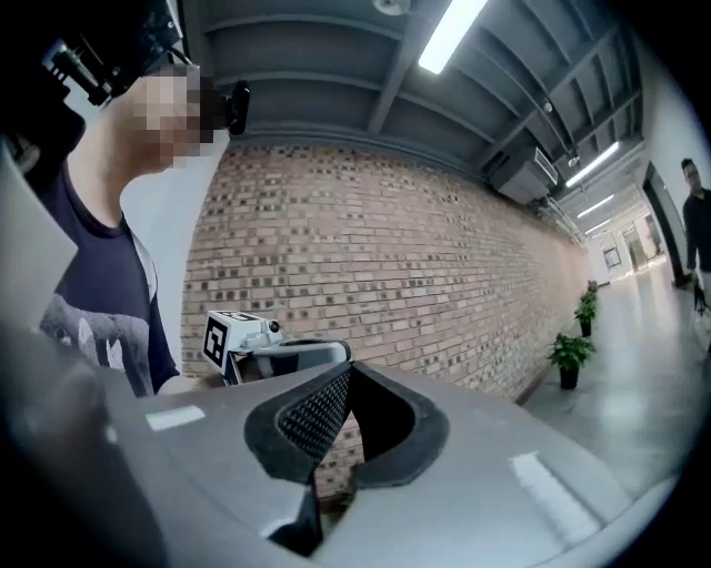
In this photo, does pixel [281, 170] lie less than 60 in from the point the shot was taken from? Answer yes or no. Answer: yes
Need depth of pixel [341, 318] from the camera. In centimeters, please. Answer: I'd say 87.1 cm.
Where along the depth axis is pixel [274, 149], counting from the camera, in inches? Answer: Depth: 43.7 in.
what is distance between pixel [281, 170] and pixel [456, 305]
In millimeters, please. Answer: I'd say 1619 mm.
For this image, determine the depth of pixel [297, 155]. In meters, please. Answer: It's 1.135 m away.
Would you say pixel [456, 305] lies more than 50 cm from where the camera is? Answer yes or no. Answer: yes
